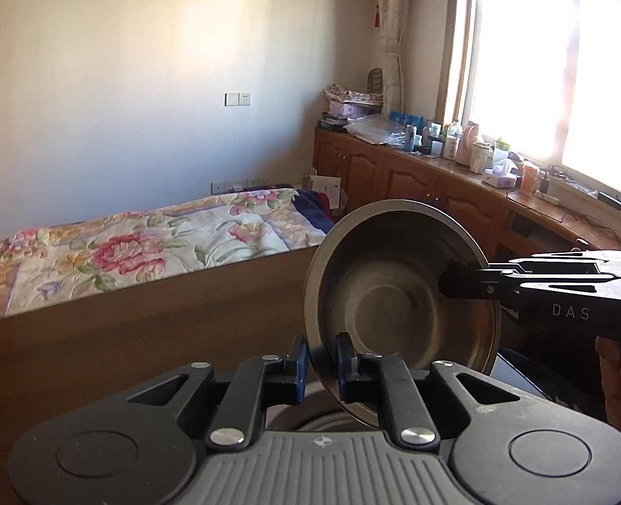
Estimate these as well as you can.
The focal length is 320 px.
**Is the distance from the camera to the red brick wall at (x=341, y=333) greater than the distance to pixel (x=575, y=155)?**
No red brick wall visible

**Report the point-to-point distance between the bed at (x=140, y=244) and pixel (x=555, y=97). (Unit: cm) Digits only.**
188.9

**farther from camera: pixel (x=480, y=74) or pixel (x=112, y=229)?**
pixel (x=480, y=74)

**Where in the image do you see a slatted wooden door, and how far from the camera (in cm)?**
Can't see any slatted wooden door

**Does the photo show a wooden footboard?**
Yes

